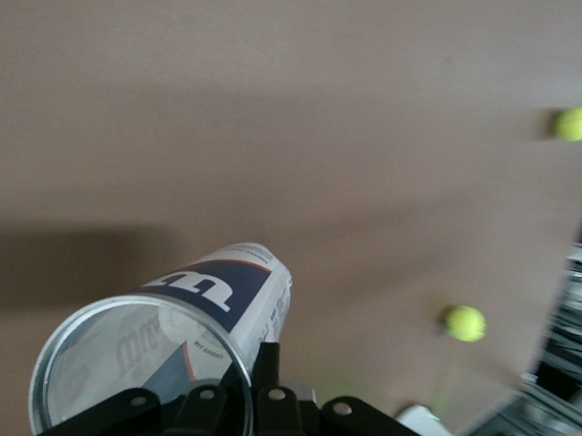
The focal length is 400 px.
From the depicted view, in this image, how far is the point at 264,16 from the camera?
38.9 cm

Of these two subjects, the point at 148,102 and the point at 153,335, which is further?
the point at 148,102

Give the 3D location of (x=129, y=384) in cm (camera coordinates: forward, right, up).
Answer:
(17.9, -7.5, -7.8)

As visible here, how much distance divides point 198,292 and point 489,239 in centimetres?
81.5

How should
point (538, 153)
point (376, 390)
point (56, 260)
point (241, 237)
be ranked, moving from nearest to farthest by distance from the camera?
point (56, 260) < point (241, 237) < point (376, 390) < point (538, 153)

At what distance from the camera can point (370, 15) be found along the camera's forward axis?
0.467 metres

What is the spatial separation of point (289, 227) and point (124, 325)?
12.36 inches

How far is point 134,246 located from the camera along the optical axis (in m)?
0.376

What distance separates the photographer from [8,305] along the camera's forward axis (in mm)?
325

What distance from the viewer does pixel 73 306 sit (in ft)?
1.173

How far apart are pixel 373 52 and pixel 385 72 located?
34 mm

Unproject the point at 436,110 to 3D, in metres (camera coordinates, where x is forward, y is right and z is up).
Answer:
(0.594, 0.215, 0.159)

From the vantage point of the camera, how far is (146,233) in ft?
1.245

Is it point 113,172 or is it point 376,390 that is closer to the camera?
point 113,172

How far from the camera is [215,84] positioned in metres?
0.379

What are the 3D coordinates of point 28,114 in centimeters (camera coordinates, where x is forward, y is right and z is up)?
(29.7, -20.1, 7.9)

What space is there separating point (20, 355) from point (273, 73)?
0.360m

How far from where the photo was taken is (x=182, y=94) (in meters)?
0.363

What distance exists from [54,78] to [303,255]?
0.331 metres

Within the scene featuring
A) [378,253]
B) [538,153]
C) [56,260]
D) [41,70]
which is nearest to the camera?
[41,70]

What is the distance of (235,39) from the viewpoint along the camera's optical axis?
0.378 m

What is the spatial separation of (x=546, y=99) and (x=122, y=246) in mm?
831

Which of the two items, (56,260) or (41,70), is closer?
(41,70)
